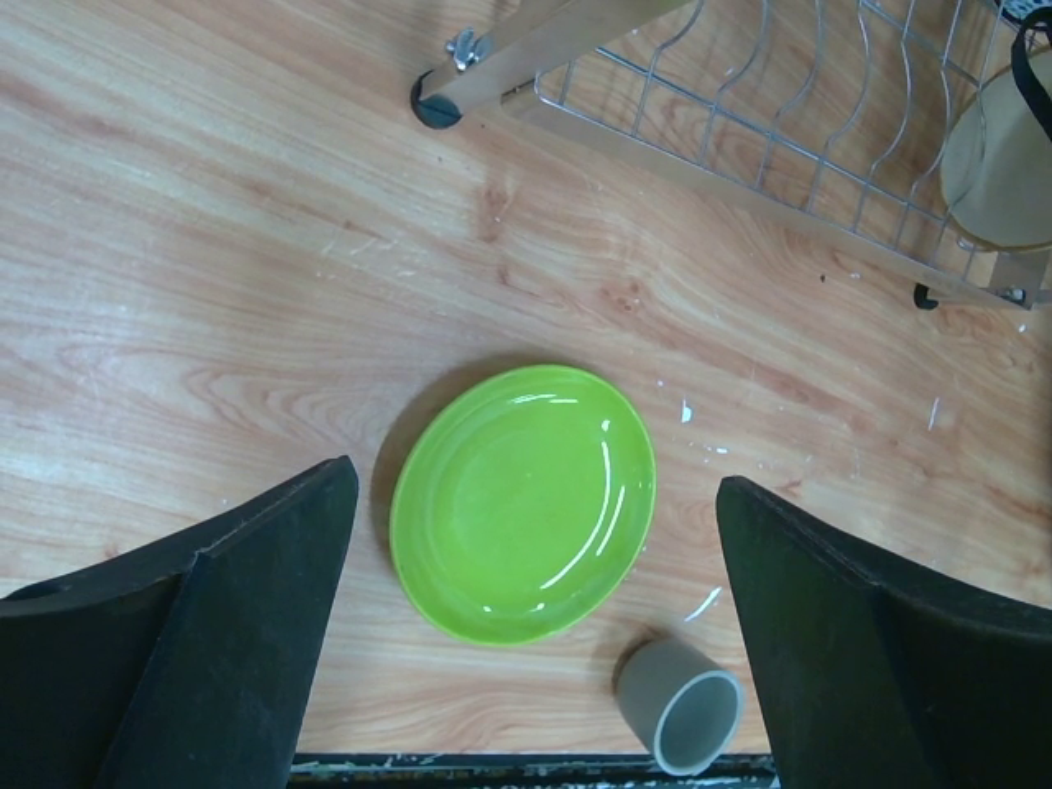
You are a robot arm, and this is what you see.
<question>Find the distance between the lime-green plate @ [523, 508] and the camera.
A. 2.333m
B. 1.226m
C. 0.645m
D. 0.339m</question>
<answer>D. 0.339m</answer>
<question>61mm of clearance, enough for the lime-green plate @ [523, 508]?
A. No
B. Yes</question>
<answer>A. No</answer>
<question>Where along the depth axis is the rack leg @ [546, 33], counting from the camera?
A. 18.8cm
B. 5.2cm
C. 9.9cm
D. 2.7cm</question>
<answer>A. 18.8cm</answer>
